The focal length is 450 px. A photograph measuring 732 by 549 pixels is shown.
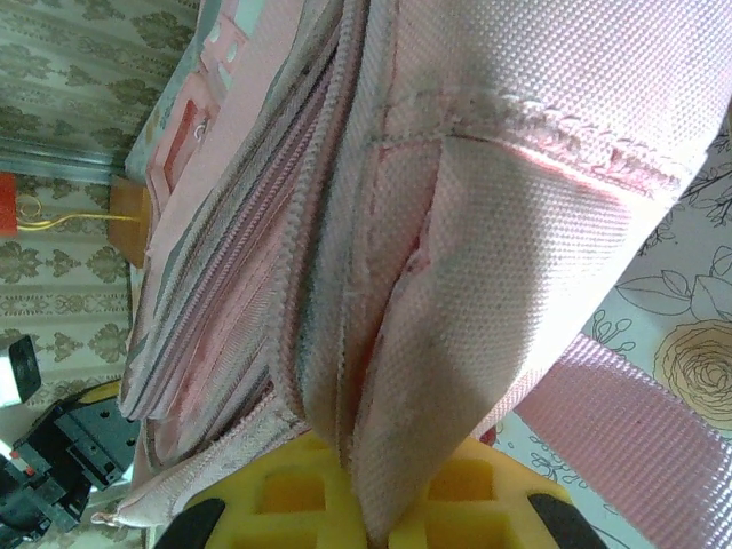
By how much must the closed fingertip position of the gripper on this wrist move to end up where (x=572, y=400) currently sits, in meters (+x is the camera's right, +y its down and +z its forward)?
(0.044, -0.007, 0.006)

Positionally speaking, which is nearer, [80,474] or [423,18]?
[423,18]

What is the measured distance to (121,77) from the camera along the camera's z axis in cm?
62.7

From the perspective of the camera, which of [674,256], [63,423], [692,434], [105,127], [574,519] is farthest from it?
[105,127]

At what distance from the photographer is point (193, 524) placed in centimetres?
5.7

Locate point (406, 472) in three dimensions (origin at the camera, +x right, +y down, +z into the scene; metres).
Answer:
(0.005, 0.028, 0.062)

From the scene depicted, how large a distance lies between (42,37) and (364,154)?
2.235 feet

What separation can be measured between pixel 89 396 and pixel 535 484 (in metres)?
0.353

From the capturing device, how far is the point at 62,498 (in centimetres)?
29.3

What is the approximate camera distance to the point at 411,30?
0.062 m

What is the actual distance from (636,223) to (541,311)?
2.1 cm

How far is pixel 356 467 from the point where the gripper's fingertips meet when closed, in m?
0.030

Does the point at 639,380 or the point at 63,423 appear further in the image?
the point at 63,423

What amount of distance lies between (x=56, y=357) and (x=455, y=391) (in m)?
0.839

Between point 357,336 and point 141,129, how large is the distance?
2.729ft

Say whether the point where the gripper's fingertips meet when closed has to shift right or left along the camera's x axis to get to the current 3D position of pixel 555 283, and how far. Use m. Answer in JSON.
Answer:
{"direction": "right", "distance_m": 0.025}

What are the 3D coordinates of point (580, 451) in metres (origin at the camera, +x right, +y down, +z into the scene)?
(0.047, 0.039, 0.098)

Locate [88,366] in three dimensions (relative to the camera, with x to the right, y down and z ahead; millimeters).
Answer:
(-469, 154, 738)

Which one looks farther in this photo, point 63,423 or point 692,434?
point 63,423

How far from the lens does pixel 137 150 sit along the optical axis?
727 millimetres

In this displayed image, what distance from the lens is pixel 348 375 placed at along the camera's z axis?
2.58 inches

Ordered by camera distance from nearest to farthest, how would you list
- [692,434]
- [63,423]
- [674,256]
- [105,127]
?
[692,434] → [674,256] → [63,423] → [105,127]

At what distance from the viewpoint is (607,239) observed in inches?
2.55

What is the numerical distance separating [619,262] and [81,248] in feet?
2.936

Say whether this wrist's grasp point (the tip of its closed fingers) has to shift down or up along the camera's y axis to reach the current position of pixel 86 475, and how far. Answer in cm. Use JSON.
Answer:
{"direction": "down", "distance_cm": 10.7}

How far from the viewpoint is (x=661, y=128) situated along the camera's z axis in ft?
0.205

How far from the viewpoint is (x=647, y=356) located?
6.72 inches
